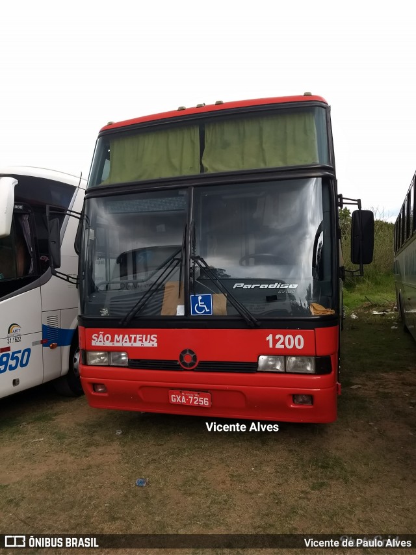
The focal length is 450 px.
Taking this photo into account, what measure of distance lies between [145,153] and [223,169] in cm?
92

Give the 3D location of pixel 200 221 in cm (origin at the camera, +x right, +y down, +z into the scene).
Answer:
(-7, -52, 423)

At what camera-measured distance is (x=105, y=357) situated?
14.7 ft

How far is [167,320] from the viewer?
422 centimetres

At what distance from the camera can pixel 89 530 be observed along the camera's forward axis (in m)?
3.14

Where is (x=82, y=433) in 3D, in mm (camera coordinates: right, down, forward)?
(-1377, 1705, 4969)

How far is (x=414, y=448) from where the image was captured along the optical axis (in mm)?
4309

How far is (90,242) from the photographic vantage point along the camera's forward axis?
15.0ft

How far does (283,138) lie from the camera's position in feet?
14.0

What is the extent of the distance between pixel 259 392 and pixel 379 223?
72.2 feet

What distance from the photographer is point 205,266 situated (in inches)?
163

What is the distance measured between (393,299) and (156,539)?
1633 cm

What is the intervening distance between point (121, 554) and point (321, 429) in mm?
2633

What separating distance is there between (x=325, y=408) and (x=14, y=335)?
3489 millimetres

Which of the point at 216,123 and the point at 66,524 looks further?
the point at 216,123

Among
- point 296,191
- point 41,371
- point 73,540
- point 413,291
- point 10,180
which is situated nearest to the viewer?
point 73,540

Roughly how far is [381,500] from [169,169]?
3.38m

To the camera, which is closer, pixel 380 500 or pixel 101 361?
pixel 380 500

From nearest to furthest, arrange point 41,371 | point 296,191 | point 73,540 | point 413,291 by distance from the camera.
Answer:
point 73,540 < point 296,191 < point 41,371 < point 413,291

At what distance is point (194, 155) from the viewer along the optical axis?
14.7ft

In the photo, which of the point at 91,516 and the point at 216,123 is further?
the point at 216,123

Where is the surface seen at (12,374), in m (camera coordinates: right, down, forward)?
(-2.22, 1.10, 5.14)

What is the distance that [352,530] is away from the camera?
3057 mm
